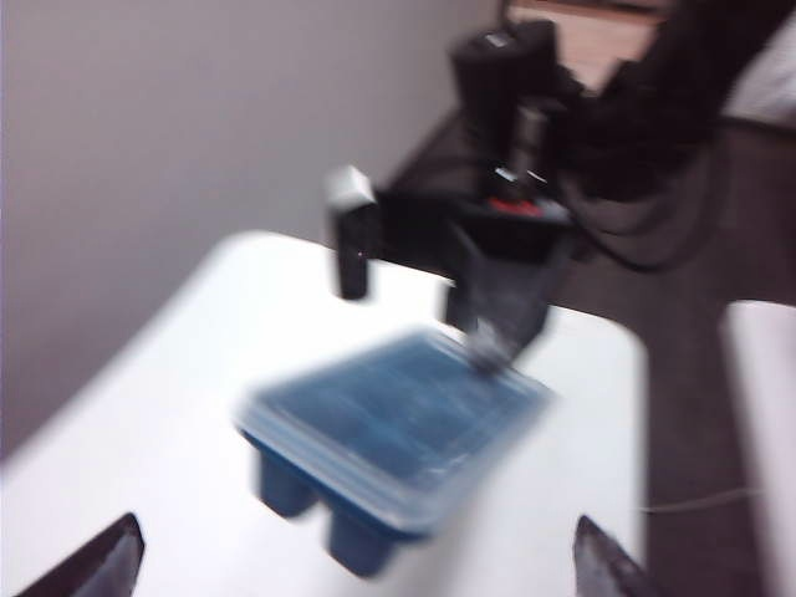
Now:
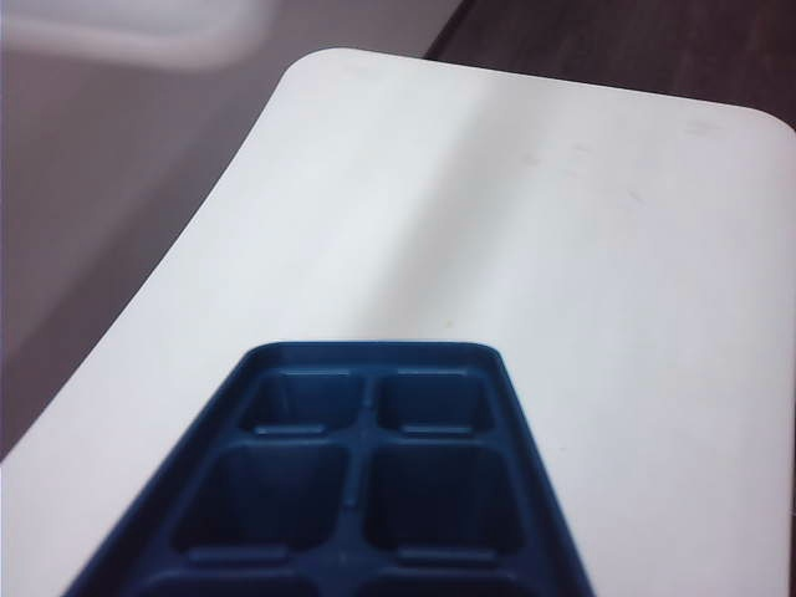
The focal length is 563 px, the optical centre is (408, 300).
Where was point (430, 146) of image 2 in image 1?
[355, 322]
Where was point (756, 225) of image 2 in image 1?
[614, 411]
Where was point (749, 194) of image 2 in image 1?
[607, 385]
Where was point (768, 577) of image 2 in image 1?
out of view
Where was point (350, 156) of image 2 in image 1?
[283, 323]
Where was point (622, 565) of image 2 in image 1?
out of view
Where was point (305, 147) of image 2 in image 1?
[242, 312]
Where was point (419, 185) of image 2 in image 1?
[344, 355]
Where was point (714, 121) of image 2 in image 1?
[579, 325]
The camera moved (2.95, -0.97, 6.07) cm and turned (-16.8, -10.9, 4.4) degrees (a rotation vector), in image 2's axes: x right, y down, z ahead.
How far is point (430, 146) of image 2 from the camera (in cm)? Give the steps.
Match in image 1: (355, 322)
Lens distortion: small
With the camera's turn undone = (355, 322) rotated by (16.8, 10.9, -4.4) degrees = (458, 153)
Disparity in x = 458 - 430 = 28 px
Pixels from centre = 458 - 408 = 50 px
Depth = (focal length * move right - pixels from centre * move ahead) / disparity = (563 * 2.95 - 50 * 6.07) / 28 = (1660.85 - 303.5) / 28 = 1357.35 / 28 = 48.5 cm
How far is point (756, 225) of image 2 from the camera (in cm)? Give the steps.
Match in image 1: (614, 411)
Lens distortion: small
With the camera's turn undone = (614, 411) rotated by (16.8, 10.9, -4.4) degrees = (746, 225)
Disparity in x = 746 - 756 = -10 px
Pixels from centre = 746 - 408 = 338 px
Depth = (focal length * move right - pixels from centre * move ahead) / disparity = (563 * 2.95 - 338 * 6.07) / (-10) = (1660.85 - 2051.66) / (-10) = -390.81 / (-10) = 39.1 cm
